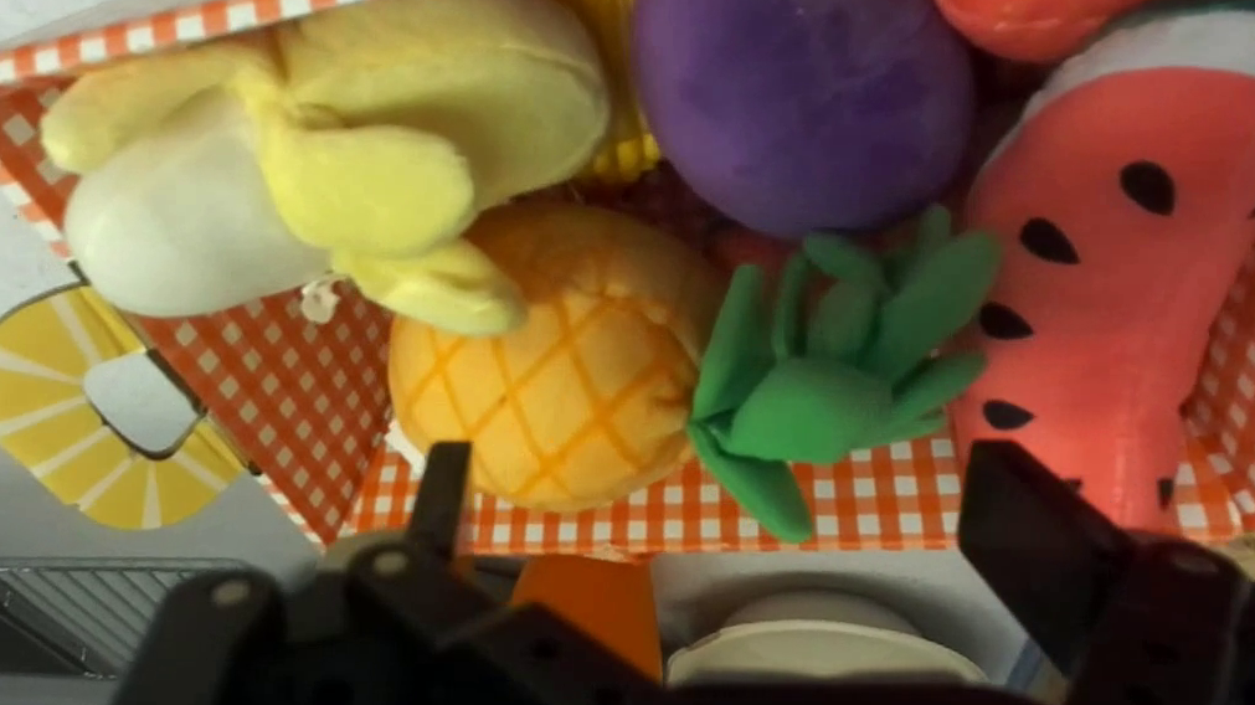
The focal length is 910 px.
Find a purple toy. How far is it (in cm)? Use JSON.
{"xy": [793, 67], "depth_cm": 18.7}
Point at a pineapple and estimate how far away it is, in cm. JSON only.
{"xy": [545, 372], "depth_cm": 20.8}
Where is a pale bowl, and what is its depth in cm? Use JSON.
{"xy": [821, 639], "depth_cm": 41.2}
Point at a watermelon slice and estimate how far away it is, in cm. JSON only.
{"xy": [1105, 266], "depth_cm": 18.2}
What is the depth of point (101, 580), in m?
0.555
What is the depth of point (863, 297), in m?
0.187
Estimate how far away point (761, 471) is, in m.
0.203
